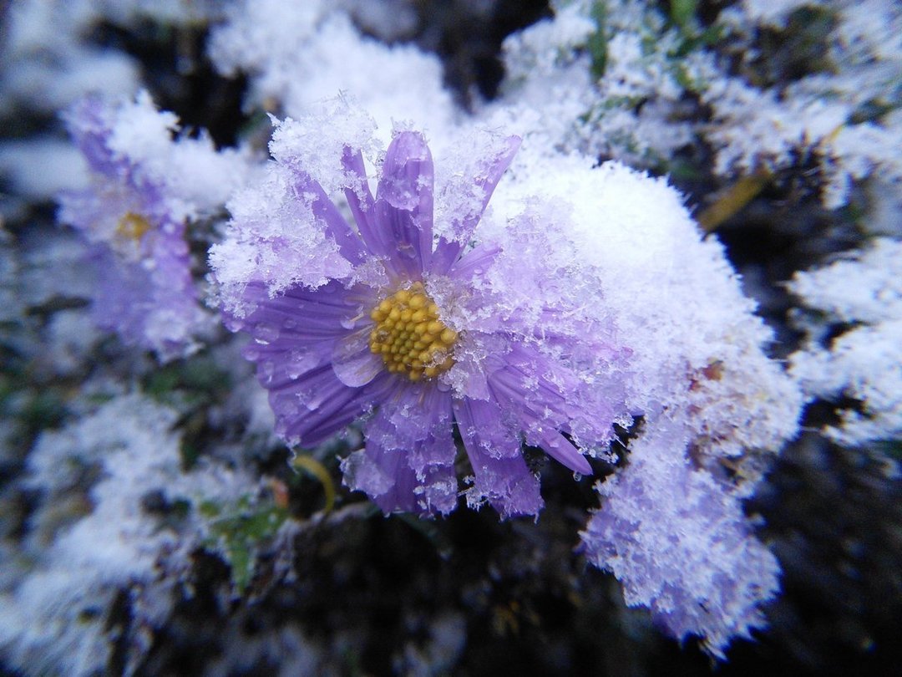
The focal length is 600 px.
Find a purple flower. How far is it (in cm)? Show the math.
Pixel: (409, 330)
Opposite edges: (250, 190), (590, 471)
Size in pixels = √((590 - 250)² + (471 - 190)²) = 441 px
True size ≈ 3.4 cm
Distance from the camera = focal length × true size / size in pixels = 600 × 3.4 / 441 = 4.6 cm
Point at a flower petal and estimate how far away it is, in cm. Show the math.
Pixel: (403, 207)
Opposite edges: (397, 274), (408, 132)
Size in pixels = √((408 - 397)² + (274 - 132)²) = 142 px
True size ≈ 1.1 cm
Distance from the camera = focal length × true size / size in pixels = 600 × 1.1 / 142 = 4.6 cm
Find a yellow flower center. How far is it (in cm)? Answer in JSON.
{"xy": [412, 334], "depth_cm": 4.9}
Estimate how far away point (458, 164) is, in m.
0.045
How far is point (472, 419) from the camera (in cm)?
4.8
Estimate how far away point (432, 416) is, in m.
0.049
